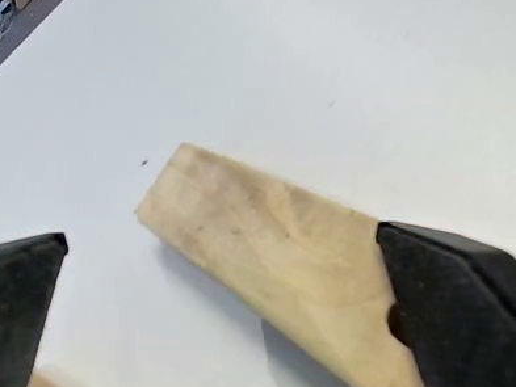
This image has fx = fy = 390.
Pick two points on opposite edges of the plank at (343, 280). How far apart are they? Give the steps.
True size ≈ 3.2 cm
Opposite edges: (295, 342), (375, 241)
Size in the image = sqrt((375 - 295)^2 + (342 - 241)^2) = 129 px
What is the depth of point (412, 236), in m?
0.089
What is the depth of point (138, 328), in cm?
14.7
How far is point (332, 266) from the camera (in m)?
0.104
